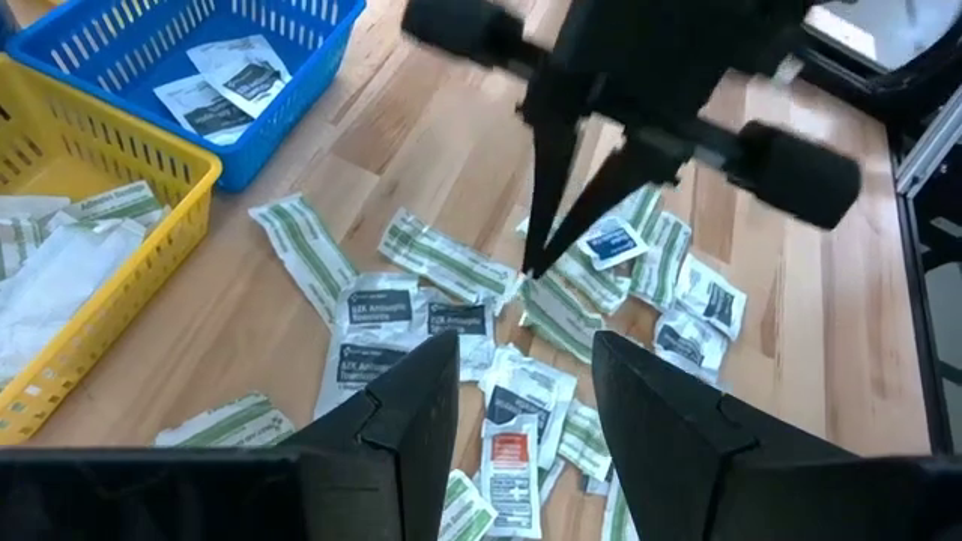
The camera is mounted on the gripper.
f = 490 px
The axial distance from the jaws to the strip @ 319,268 is 17 cm.
The axial distance from the jaws to the yellow bin @ 78,149 is 16 cm.
The axial distance from the jaws to the blue bin @ 108,45 is 19 cm.
Pointing the fingers straight at the yellow bin @ 78,149 calls for a shift of 22 cm to the left and 3 cm up.
The lateral correction needed for the strip @ 319,268 is to the left.
For the TCP to aim directly at the blue bin @ 108,45, the required in-plane correction is 22 cm to the left and 8 cm up.
